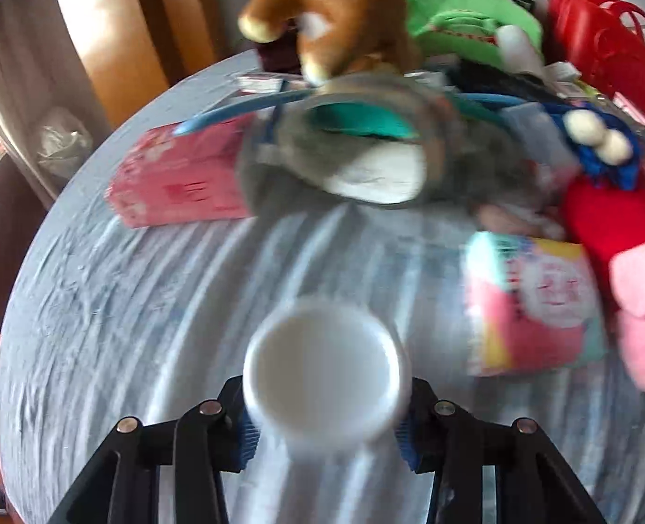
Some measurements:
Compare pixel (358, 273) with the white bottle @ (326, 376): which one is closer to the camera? The white bottle @ (326, 376)
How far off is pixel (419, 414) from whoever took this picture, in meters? About 0.075 m
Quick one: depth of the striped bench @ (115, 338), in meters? About 0.178 m
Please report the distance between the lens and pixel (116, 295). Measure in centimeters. About 19.8 cm
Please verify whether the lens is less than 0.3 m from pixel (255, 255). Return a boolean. True
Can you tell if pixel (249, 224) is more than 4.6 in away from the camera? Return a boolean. True
